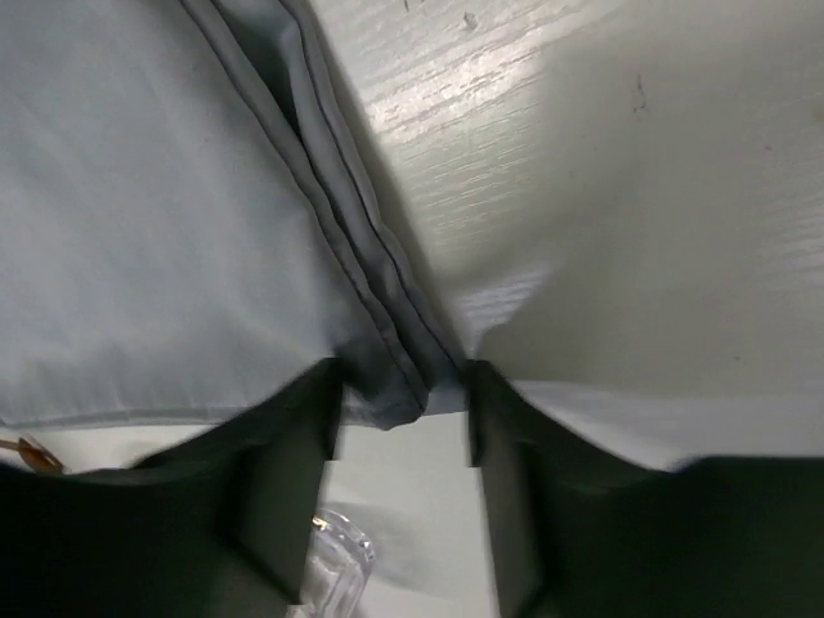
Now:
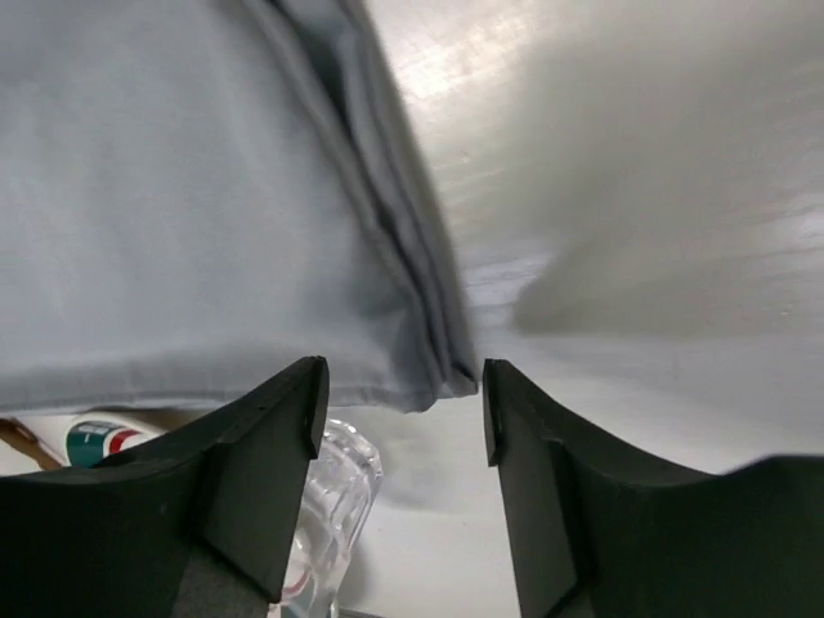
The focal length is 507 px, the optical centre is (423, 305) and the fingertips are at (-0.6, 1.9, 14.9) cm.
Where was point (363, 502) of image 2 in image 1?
[358, 583]
